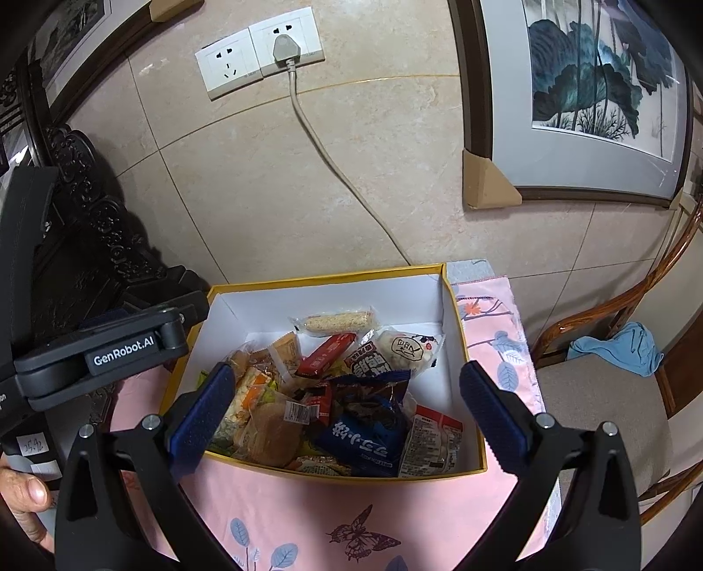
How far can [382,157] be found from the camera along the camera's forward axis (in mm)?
356

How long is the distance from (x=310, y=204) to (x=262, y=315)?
191 millimetres

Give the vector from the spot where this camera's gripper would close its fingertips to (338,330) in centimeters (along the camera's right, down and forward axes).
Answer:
(-1.5, 2.5, 25.0)

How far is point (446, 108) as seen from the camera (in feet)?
0.96

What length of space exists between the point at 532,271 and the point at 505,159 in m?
0.31

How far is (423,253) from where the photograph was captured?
481 mm

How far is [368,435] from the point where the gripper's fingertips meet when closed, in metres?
0.15

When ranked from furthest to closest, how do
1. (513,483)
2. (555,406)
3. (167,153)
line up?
(555,406), (167,153), (513,483)

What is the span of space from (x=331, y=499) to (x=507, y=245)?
20.11 inches

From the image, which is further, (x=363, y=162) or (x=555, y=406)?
(x=555, y=406)

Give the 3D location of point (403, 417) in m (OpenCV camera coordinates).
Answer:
(0.052, 0.123, 0.233)

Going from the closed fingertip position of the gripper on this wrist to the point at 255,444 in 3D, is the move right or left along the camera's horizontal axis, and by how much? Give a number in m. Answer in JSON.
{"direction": "left", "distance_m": 0.094}

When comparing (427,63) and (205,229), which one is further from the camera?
(205,229)

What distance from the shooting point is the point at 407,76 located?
0.878 ft

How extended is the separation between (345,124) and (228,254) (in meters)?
0.33

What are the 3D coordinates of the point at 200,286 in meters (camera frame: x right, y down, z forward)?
(-0.291, -0.003, 0.472)

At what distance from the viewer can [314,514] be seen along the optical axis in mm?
230

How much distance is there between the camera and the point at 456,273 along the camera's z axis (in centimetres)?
45.9

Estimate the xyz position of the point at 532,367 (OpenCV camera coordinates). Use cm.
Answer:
(25.3, 11.1, 29.8)

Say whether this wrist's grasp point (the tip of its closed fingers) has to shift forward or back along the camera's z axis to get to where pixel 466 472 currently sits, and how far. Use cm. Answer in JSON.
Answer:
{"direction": "forward", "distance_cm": 2.2}

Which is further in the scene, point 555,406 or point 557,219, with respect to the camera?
point 555,406

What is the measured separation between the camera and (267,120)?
1.031 feet

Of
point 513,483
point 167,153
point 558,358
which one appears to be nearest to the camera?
point 513,483

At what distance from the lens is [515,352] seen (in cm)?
32.3

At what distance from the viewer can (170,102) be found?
0.27 metres

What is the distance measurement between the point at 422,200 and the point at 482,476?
15.75 inches

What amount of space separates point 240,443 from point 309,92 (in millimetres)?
442
